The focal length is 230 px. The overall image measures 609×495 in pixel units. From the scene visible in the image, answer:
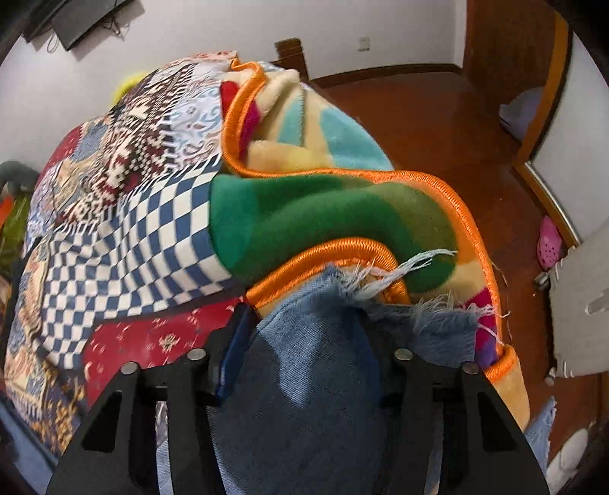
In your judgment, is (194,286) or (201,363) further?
(194,286)

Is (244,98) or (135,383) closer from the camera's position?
(135,383)

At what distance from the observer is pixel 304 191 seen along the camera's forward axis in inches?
4.60

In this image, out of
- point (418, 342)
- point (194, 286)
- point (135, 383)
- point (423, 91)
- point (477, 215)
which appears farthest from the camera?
point (423, 91)

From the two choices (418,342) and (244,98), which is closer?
(418,342)

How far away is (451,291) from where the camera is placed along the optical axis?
95 millimetres

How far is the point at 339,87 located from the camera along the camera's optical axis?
1110 mm

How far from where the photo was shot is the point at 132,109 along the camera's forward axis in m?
0.220

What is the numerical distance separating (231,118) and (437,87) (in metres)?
1.592

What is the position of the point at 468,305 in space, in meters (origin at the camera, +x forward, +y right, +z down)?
(0.091, 0.084, 0.026)

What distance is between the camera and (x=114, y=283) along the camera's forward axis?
6.70 inches

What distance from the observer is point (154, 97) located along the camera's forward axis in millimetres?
205

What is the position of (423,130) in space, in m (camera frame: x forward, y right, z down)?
(0.860, 0.573, -0.562)

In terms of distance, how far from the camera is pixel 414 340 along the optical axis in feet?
0.310

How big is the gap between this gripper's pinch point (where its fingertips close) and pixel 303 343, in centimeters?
3.1

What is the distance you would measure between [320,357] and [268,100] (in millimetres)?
164

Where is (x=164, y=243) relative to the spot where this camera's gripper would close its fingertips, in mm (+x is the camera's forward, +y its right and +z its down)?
(6, -88, -43)

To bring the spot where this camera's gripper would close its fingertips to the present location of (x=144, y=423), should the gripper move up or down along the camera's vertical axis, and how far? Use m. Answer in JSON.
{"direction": "down", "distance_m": 0.018}

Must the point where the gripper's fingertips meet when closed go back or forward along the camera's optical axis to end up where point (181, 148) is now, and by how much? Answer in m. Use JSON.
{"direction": "forward", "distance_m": 0.034}

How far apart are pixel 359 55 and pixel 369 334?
5.042 ft

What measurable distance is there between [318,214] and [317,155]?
0.055 metres

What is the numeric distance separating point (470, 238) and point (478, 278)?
0.021m

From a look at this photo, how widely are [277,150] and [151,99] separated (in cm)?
22.4

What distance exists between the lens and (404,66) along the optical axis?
1060mm

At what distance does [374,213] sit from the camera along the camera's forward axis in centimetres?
10.1

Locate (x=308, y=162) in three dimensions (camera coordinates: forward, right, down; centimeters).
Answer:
(13.4, 0.6, -5.4)

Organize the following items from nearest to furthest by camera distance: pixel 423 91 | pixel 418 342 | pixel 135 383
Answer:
pixel 135 383, pixel 418 342, pixel 423 91
